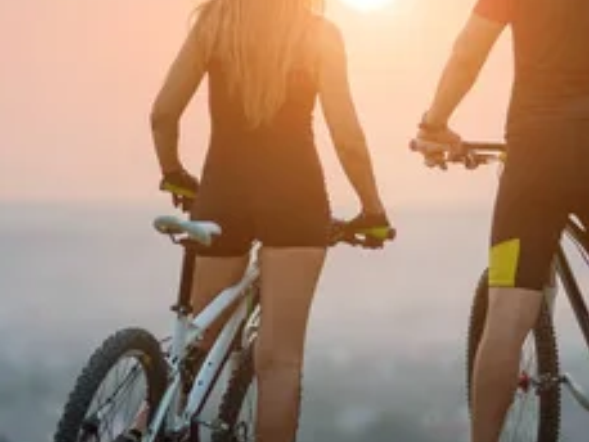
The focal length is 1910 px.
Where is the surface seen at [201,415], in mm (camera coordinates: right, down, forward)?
(-384, 808, 8001)

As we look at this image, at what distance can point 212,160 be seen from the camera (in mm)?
7932

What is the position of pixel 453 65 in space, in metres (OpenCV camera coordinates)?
(0.68, -0.66, 8.09)

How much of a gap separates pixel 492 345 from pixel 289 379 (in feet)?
2.87

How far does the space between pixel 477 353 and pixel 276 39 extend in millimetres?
1780

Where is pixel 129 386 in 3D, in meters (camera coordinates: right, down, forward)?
(-0.65, 0.66, 7.62)

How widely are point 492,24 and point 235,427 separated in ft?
6.58

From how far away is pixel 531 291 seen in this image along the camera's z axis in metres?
8.10

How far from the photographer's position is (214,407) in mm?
8064

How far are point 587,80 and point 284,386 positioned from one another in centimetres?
180

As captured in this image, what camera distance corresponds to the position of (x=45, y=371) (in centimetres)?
7470

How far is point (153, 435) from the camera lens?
25.1 ft

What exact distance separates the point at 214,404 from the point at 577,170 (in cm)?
181

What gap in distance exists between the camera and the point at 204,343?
8.05 m

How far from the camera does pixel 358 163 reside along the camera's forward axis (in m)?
7.97

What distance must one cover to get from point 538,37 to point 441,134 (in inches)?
29.9

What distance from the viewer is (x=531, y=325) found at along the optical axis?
26.7 feet

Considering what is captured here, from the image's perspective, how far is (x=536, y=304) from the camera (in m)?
8.13
